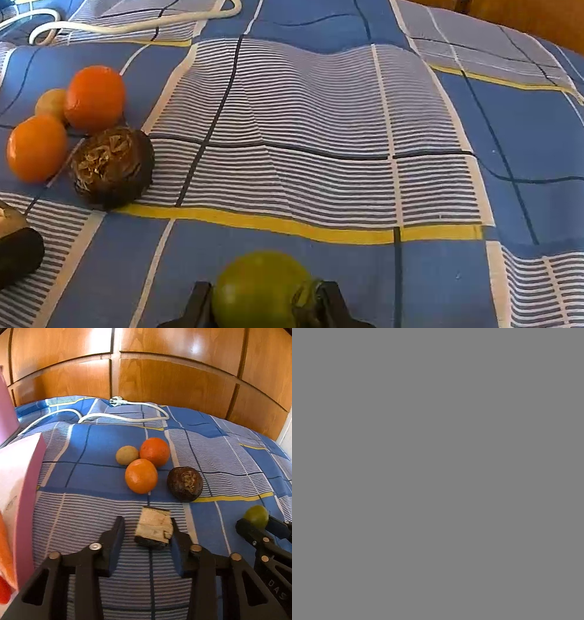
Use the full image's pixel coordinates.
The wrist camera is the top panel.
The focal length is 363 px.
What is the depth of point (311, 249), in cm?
13.5
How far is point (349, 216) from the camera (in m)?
0.145
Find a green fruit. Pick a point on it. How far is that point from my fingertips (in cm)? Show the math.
Where the fingertips would meet: at (267, 295), depth: about 12.9 cm
Green fruit: at (262, 304), depth: about 9.7 cm
Forward = object depth - fingertip depth = 9.7 - 12.9 = -3.2 cm
Right of the fingertips: about -0.2 cm
Down from the fingertips: about -0.7 cm
Straight-line distance = sqrt(forward^2 + right^2 + down^2) = sqrt((-3.2)^2 + (-0.2)^2 + (-0.7)^2) = 3.3 cm
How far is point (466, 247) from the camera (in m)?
0.126
